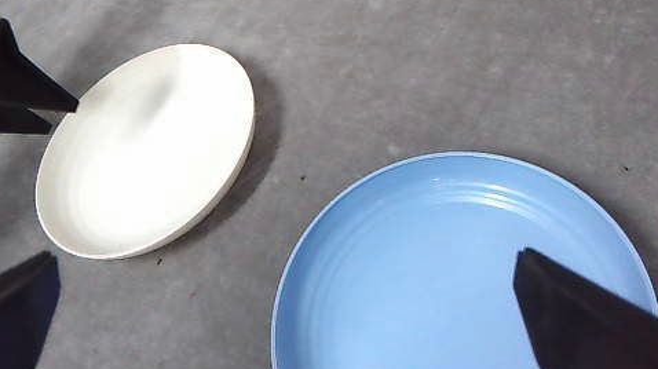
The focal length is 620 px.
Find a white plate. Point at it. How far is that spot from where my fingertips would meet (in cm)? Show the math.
Where the fingertips would meet: pixel (291, 269), depth ≈ 12.3 cm
White plate: pixel (154, 143), depth ≈ 52.1 cm
Forward = object depth − fingertip depth = 52.1 − 12.3 = 39.8 cm
Right of the fingertips ≈ -11.1 cm
Down from the fingertips ≈ -1.0 cm
Straight-line distance = √(forward² + right² + down²) = √(39.8² + (-11.1)² + (-1.0)²) = 41.3 cm
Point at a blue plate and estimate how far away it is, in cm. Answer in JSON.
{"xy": [402, 353], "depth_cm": 34.4}
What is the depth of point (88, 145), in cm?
54.5
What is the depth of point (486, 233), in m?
0.364
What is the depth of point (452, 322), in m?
0.344
